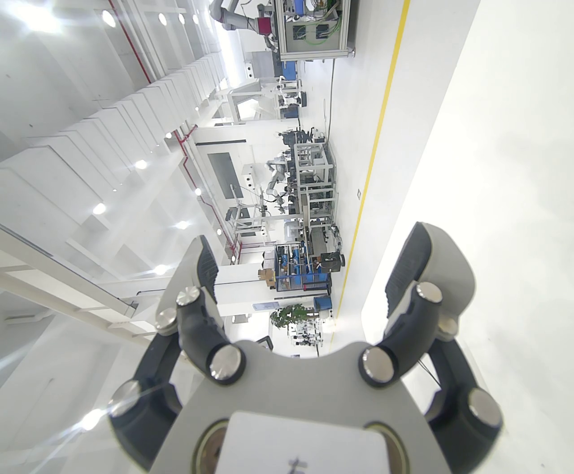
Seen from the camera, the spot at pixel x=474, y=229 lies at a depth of 0.26 m.
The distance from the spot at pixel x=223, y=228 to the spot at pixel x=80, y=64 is 5.20 m.
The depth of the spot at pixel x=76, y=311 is 4.20 m.
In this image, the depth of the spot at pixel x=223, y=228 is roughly 7.67 m.
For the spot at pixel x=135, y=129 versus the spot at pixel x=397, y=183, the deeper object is the spot at pixel x=135, y=129.
